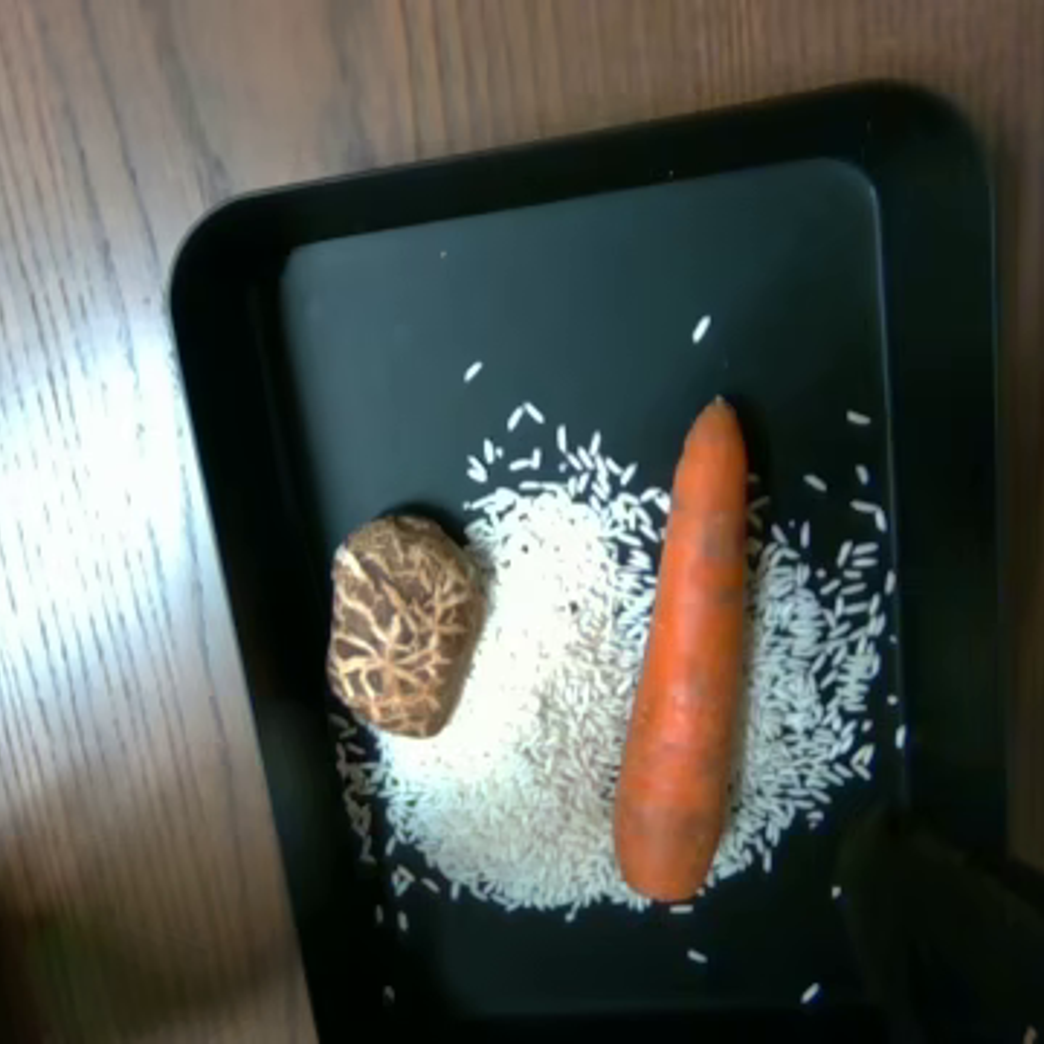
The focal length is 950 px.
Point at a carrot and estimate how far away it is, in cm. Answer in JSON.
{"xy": [680, 735], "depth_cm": 25.1}
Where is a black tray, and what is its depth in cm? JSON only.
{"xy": [784, 218], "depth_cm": 23.9}
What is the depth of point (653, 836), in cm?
25.6
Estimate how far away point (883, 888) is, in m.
0.088
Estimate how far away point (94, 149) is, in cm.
26.1
